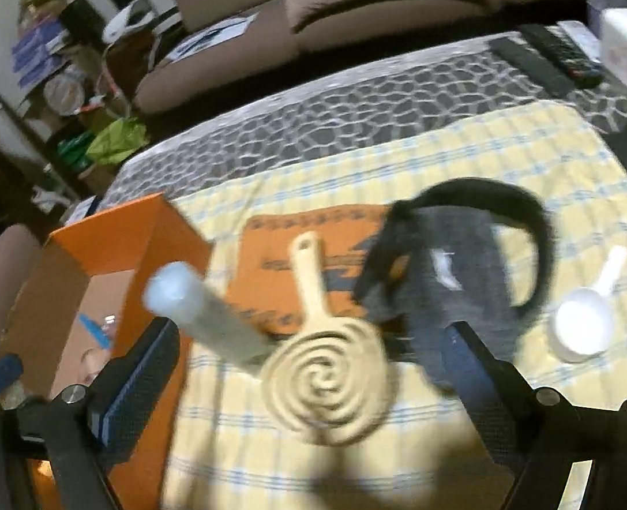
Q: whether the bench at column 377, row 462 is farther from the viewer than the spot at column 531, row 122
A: No
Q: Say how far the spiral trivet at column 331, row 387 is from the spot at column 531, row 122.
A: 0.320 metres
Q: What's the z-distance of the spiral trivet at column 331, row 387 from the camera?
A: 0.212 metres
